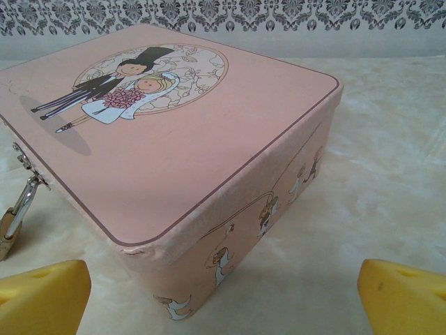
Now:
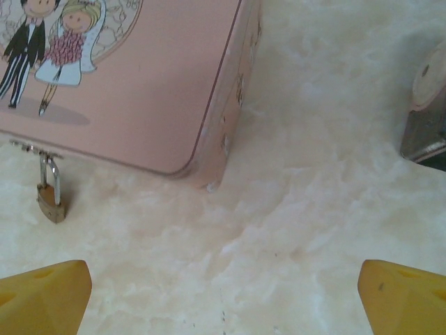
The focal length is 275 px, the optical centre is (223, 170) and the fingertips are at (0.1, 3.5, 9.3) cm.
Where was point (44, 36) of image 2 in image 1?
[115, 86]
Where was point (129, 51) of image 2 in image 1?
[172, 117]
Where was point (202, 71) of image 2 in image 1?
[227, 158]
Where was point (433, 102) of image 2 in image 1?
out of view
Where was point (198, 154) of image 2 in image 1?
[169, 237]
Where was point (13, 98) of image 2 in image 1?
[50, 113]
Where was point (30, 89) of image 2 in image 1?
[68, 112]
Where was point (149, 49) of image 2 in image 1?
[190, 122]
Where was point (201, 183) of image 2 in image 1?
[160, 291]
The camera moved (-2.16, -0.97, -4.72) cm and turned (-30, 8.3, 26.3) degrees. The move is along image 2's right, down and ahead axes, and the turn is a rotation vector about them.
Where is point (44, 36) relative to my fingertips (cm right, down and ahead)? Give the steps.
Match in image 1: (115, 86)
Lens distortion: small
Corrected for the turn = (115, 86) rotated by (30, -8.3, -26.3) degrees = (-60, -29)
Parallax in x = -60 - 44 = -104 px
Pixels from centre = -60 - 223 = -283 px
Depth = (focal length · move right - pixels from centre · move ahead) / parallax = (275 · (-2.16) - (-283) · (-4.72)) / (-104) = (-594 - 1335.76) / (-104) = -1929.76 / (-104) = 18.6 cm
Right of the camera ≈ -12.2 cm
Down from the camera ≈ -9.2 cm
From the fingertips = (right, down, depth) - fingertips = (-12.2, -9.2, 18.6) - (0.1, 3.5, 9.3) = (-12.3, -12.7, 9.3) cm
Between the fingers? no
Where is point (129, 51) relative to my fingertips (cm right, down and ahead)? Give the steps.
Match in image 1: (172, 117)
Lens distortion: small
Corrected for the turn = (172, 117) rotated by (30, -8.3, -26.3) degrees = (46, -16)
Parallax in x = 46 - 129 = -83 px
Pixels from centre = 46 - 223 = -177 px
Depth = (focal length · move right - pixels from centre · move ahead) / parallax = (275 · (-2.16) - (-177) · (-4.72)) / (-83) = (-594 - 835.44) / (-83) = -1429.44 / (-83) = 17.2 cm
Right of the camera = (x - centre x) · depth / focal length = (129 - 223) · 17.2 / 275 = -5.9 cm
Down from the camera = (y - centre y) · depth / focal length = (51 - 170) · 17.2 / 275 = -7.4 cm
From the fingertips = (right, down, depth) - fingertips = (-5.9, -7.4, 17.2) - (0.1, 3.5, 9.3) = (-6.0, -10.9, 7.9) cm
Between the fingers? no
